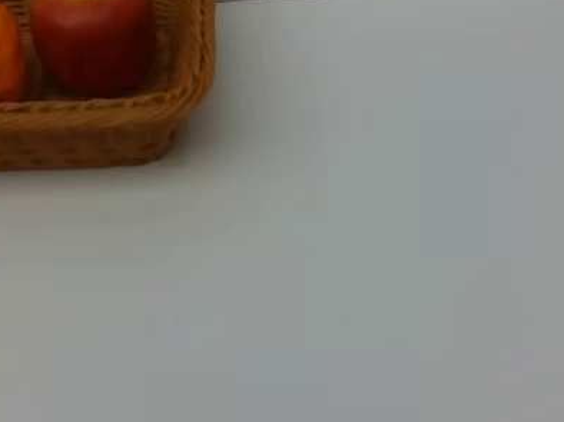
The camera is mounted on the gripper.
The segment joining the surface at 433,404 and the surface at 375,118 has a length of 22.2 cm.
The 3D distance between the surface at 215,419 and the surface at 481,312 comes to 15.3 cm.
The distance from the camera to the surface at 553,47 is 63.1 cm.
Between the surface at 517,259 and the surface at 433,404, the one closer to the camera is the surface at 433,404.
